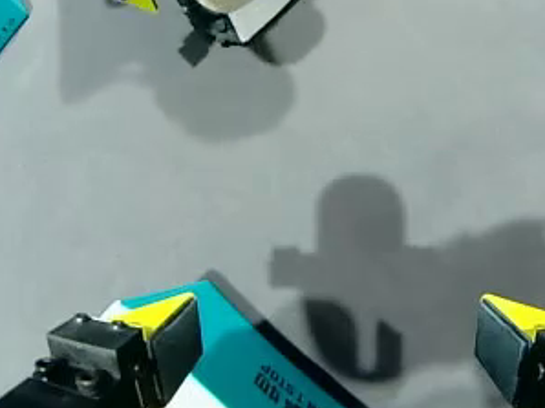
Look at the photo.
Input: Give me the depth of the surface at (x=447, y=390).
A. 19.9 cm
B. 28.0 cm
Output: B.
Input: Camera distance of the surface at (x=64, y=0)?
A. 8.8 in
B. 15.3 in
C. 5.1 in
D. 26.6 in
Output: B.
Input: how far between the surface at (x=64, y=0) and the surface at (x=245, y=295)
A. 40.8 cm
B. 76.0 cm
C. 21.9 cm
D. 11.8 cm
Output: A.
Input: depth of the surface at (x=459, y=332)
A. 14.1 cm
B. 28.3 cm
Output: B.
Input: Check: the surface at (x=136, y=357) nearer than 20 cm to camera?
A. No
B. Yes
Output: B.
